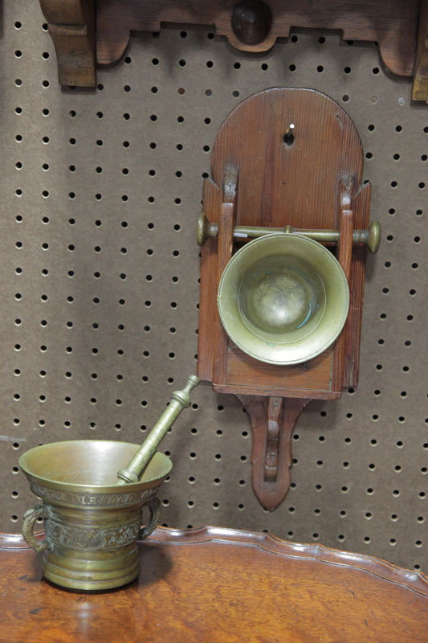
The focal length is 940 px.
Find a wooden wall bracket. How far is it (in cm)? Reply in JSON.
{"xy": [279, 203], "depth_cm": 89.9}
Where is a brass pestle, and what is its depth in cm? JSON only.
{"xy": [157, 433], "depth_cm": 79.9}
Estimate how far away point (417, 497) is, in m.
0.944
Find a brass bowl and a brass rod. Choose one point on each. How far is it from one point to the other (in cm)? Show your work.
Brass bowl: at (283, 298), depth ≈ 86.5 cm
Brass rod: at (314, 235), depth ≈ 86.3 cm
Gap across the image ≈ 6.5 cm
Depth gap = 86.5 − 86.3 = 0.2 cm
Total distance = √(gap across the image² + depth gap²) = √(6.5² + 0.2²) = 6.5 cm
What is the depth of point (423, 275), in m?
0.922
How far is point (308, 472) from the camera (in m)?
0.944
